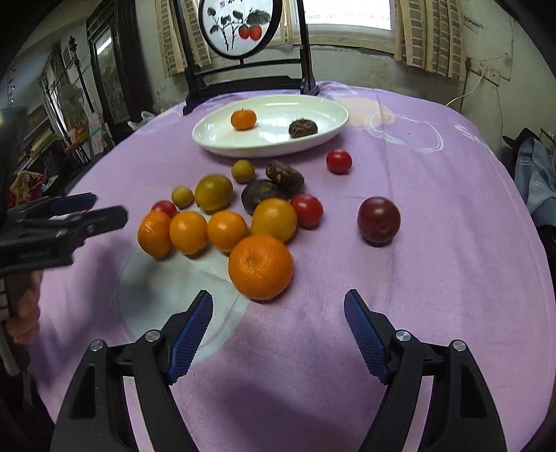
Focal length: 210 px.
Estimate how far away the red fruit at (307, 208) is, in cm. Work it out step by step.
True size: about 3.1 cm
Edge pixels: (302, 194), (314, 227)
Apparent size = sqrt((314 - 302)^2 + (227 - 194)^2) = 35 px
Distance from the camera = focal length * true size / apparent size = 210 * 3.1 / 35 = 18.6 cm
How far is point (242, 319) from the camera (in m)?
0.146
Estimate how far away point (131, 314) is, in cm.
15.1
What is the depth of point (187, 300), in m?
0.159
